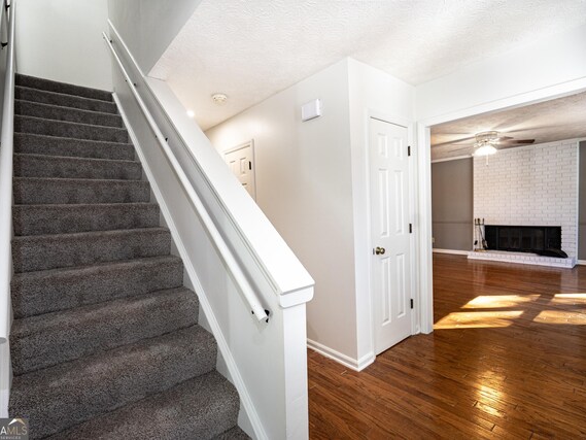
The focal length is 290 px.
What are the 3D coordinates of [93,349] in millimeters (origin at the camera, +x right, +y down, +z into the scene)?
(-974, 632, 1406)

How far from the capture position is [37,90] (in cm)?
272

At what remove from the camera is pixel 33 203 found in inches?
74.1

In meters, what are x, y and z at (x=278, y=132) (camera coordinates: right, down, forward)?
(-0.14, -0.85, 2.81)

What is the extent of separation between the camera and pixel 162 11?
2.08 m

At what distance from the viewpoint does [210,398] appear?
1324 mm

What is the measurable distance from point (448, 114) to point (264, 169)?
179 cm

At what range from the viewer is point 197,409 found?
1.26 m

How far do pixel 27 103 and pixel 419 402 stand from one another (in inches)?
151

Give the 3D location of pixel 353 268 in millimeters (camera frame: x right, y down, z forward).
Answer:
(473, 377, 2253)

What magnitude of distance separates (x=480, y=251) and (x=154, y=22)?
7204 millimetres

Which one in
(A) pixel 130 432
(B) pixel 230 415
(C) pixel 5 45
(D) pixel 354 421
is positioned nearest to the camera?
(A) pixel 130 432

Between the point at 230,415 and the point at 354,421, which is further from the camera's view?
the point at 354,421

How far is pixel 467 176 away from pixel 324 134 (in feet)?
19.8

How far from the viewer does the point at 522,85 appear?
2160mm

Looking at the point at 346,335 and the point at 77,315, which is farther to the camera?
the point at 346,335

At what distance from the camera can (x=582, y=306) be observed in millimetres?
3421

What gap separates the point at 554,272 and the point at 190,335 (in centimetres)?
624

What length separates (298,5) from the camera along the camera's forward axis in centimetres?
160

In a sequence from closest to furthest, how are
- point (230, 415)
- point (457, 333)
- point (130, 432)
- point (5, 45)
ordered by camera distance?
point (130, 432) < point (230, 415) < point (5, 45) < point (457, 333)

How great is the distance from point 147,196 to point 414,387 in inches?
97.0

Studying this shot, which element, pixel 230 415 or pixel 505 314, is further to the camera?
pixel 505 314

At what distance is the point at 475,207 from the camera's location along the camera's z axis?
22.1 ft
